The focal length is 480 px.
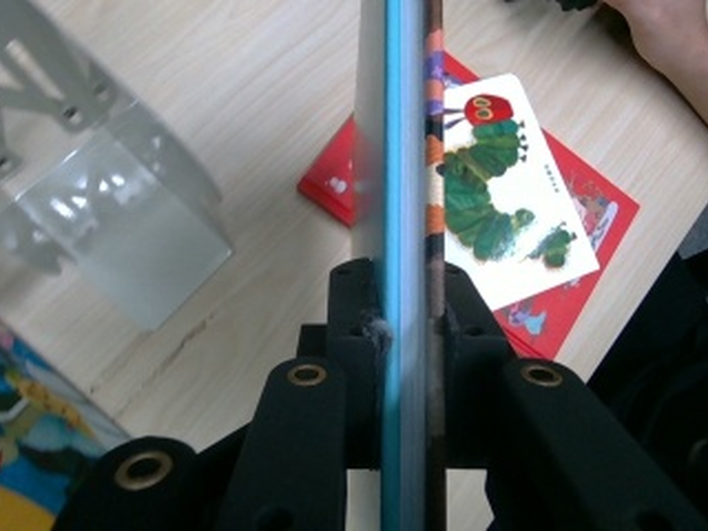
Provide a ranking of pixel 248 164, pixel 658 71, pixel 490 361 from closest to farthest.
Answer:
pixel 490 361 < pixel 248 164 < pixel 658 71

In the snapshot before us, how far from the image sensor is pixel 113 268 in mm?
341

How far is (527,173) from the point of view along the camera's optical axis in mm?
391

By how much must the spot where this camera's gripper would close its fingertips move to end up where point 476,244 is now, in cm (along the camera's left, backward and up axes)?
(-8.6, -25.9, 2.4)

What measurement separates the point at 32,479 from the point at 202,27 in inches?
13.21

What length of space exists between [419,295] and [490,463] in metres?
0.03

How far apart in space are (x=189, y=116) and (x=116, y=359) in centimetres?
18.9

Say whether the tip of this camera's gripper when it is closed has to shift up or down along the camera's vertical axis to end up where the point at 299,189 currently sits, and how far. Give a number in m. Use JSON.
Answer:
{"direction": "up", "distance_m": 0.066}

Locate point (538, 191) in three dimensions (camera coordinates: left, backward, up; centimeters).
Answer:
(-15.0, -39.0, 6.0)

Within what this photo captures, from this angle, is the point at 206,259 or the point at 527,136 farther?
the point at 527,136

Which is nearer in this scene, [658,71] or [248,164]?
[248,164]

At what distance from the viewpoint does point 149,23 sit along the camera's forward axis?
375 mm

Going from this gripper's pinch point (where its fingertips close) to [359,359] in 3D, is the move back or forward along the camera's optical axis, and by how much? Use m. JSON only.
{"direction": "back", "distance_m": 0.035}

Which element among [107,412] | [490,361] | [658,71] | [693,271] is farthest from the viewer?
[693,271]

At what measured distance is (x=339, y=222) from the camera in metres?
0.38

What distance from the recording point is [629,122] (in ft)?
1.47

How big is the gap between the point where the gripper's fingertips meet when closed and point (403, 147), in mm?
40

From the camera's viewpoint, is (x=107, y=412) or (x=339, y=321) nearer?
(x=339, y=321)

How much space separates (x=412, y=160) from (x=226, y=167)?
308 millimetres

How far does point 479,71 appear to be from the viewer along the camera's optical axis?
42.6 centimetres

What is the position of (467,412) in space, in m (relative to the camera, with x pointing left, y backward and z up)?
(-0.019, -0.081, -0.025)

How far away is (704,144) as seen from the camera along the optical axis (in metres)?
0.46

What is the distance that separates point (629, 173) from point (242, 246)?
352 mm

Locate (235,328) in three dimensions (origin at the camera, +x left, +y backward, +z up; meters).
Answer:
(0.087, -0.352, -0.046)

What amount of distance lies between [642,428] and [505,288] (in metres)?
0.22

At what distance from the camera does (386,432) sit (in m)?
0.08

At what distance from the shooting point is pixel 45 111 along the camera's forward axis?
0.29 meters
